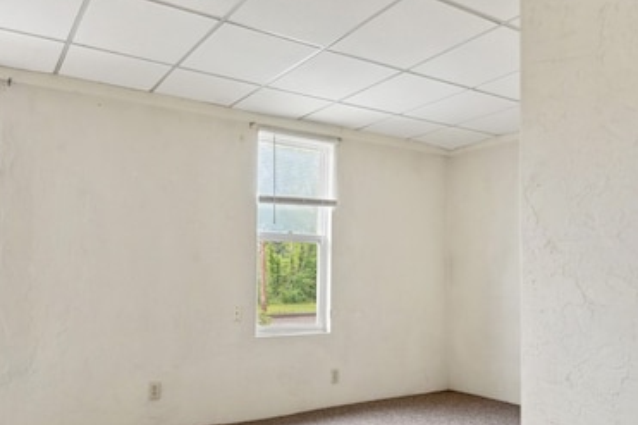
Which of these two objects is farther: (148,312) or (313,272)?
(313,272)

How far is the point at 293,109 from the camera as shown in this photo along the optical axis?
13.4 feet

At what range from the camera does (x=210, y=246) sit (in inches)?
149

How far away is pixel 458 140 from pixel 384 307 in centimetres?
168

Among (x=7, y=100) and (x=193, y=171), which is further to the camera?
(x=193, y=171)

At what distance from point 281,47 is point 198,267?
166 cm

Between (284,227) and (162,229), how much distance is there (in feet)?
3.63

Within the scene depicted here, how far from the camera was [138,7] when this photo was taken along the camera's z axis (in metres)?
2.45

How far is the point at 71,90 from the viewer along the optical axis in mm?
3269

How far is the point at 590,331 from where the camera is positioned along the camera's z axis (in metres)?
1.74

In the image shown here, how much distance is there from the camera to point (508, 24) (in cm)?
291

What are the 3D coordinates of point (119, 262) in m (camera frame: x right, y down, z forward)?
(-1.40, 0.34, 3.34)

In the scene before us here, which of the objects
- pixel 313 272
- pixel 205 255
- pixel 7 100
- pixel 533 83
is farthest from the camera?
pixel 313 272

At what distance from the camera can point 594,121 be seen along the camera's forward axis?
5.97 feet

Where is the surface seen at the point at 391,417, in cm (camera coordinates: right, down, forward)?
(58, 168, 413)

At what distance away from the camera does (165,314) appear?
11.5 feet

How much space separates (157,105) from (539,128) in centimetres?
261

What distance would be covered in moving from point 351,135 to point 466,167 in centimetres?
131

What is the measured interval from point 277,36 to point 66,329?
2235 millimetres

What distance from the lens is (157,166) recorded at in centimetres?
360

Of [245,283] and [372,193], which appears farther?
[372,193]

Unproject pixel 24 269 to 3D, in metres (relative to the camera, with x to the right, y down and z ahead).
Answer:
(-1.88, 0.35, 2.96)

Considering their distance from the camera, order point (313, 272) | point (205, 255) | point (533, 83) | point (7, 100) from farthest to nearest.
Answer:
point (313, 272) → point (205, 255) → point (7, 100) → point (533, 83)
